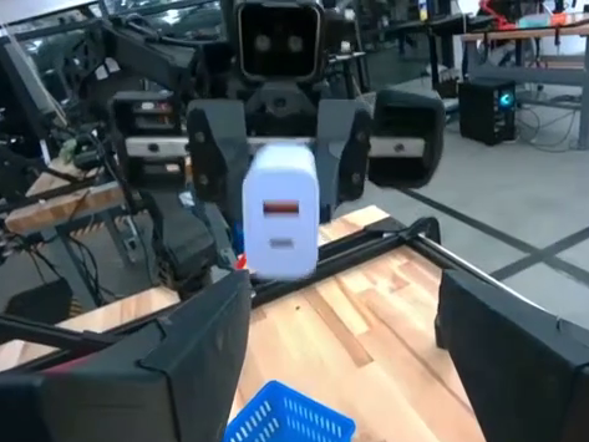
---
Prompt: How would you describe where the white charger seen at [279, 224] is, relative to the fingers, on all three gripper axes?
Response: left 2.3 cm / up 0.5 cm / forward 3.6 cm

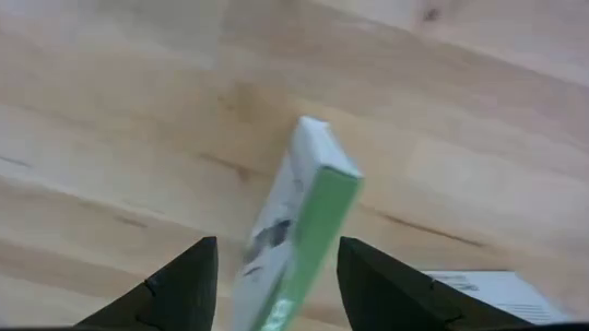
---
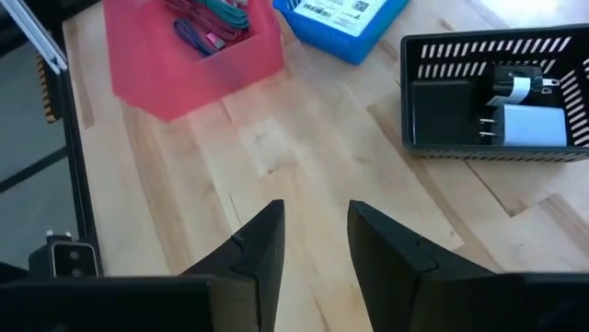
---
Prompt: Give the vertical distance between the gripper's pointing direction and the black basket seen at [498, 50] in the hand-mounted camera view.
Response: up 5.6 cm

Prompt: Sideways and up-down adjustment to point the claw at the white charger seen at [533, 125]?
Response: right 18.3 cm / up 0.0 cm

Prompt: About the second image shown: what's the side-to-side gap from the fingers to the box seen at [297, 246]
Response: right 0.5 cm

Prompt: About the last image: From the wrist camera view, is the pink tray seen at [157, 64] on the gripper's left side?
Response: yes

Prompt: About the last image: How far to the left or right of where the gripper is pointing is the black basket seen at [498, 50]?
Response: right 17.0 cm

